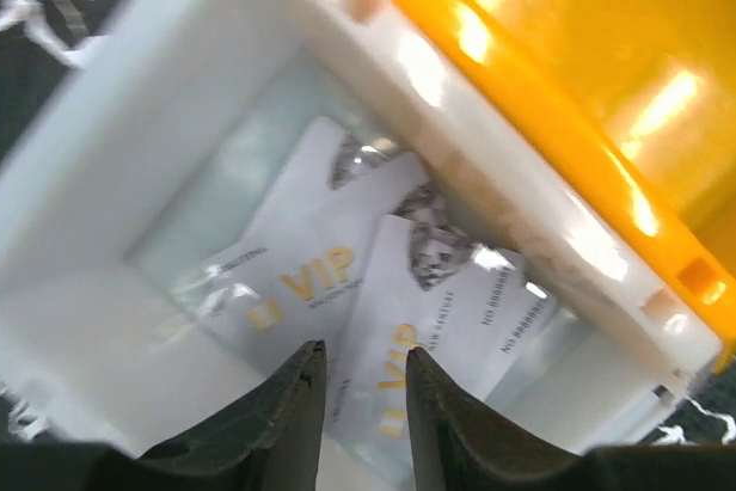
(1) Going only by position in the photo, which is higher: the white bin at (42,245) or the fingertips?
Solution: the white bin at (42,245)
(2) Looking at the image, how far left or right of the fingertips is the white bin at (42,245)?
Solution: left by 76 millimeters
